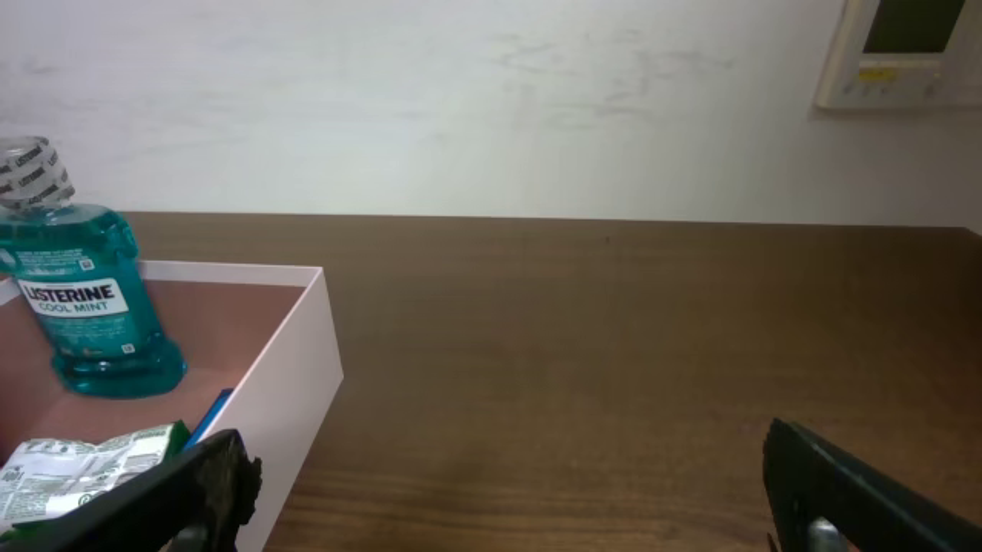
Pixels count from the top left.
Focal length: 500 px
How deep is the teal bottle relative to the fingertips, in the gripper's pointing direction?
~18.7 centimeters

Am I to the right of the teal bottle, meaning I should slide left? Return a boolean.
true

